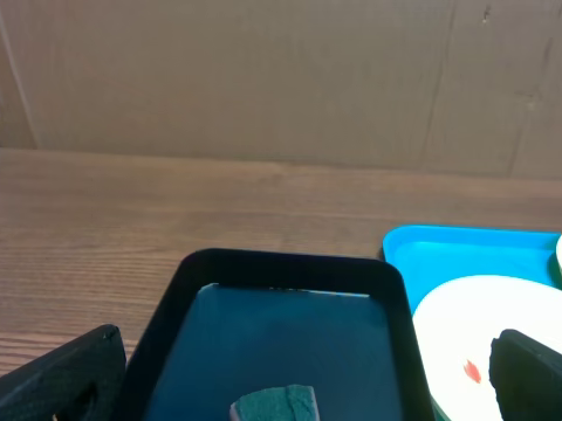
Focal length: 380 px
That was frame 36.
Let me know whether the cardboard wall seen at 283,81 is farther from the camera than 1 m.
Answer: no
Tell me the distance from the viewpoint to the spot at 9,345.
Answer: 0.302 m
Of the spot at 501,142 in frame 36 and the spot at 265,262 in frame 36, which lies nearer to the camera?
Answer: the spot at 265,262 in frame 36
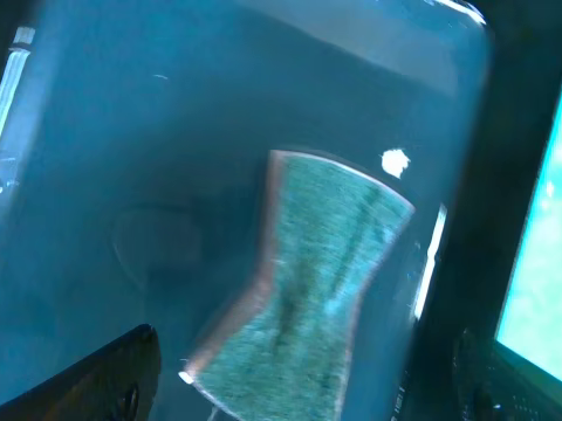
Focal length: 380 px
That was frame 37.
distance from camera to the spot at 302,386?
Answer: 0.132 m
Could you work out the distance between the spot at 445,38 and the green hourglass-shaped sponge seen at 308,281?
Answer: 0.114 m
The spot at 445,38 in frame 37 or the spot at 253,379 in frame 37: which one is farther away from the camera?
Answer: the spot at 445,38 in frame 37
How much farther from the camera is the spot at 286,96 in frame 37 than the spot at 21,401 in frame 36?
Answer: 0.079 m
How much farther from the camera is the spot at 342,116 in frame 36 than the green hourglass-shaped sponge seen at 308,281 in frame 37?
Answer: 0.448 m
